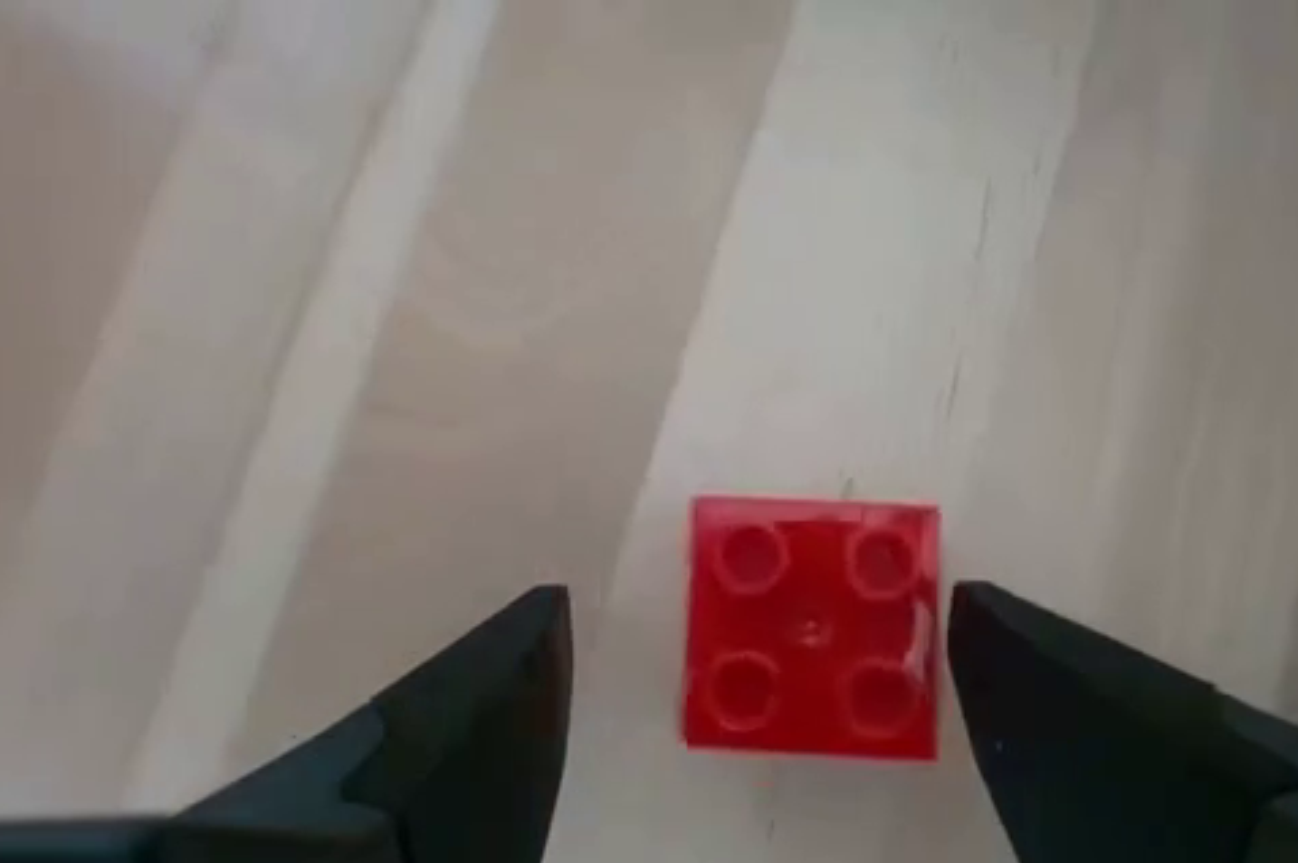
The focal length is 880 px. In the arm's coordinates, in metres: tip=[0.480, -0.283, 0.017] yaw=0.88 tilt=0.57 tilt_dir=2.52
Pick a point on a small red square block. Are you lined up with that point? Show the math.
Small red square block: at (810, 677)
Where the gripper would land: (778, 632)
Error right in the picture ≈ 0.004 m
Error up in the picture ≈ -0.006 m
Picture right, in the arm's axes = (cos(yaw), sin(yaw)) = (cos(0.88), sin(0.88)) = (0.637, 0.771)
Picture up, in the arm's axes = (-sin(yaw), cos(yaw)) = (-0.771, 0.637)
Move = error right × picture right + error up × picture up = 0.004 × (0.637, 0.771) + (-0.006) × (-0.771, 0.637) = (0.007, -0.001) m
Target = tip + move = (0.480, -0.283) + (0.007, -0.001) = (0.487, -0.284) m
Length of the move = √(0.007² + (-0.001)²) = 0.007 m
Lined up (within 0.02 m)? 0.007 < 0.02, so yes
